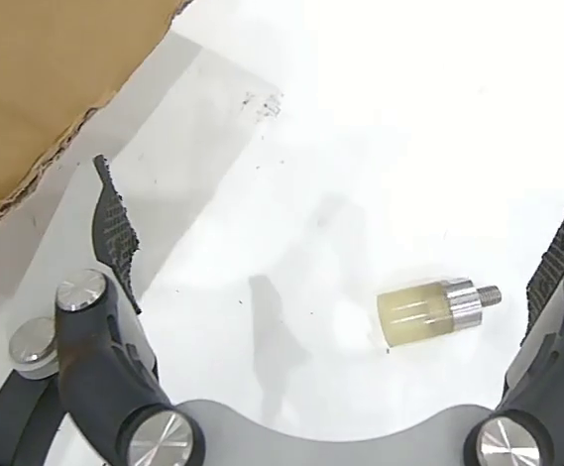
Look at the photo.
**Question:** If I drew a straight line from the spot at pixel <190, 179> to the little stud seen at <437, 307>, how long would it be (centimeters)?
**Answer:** 15.1

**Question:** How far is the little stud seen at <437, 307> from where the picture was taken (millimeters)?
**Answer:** 251

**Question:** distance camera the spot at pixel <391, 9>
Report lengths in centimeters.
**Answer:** 29.7

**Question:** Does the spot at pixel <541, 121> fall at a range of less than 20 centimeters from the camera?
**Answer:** Nope.

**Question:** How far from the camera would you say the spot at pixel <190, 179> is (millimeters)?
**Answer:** 278

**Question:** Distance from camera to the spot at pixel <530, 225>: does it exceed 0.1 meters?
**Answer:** Yep.

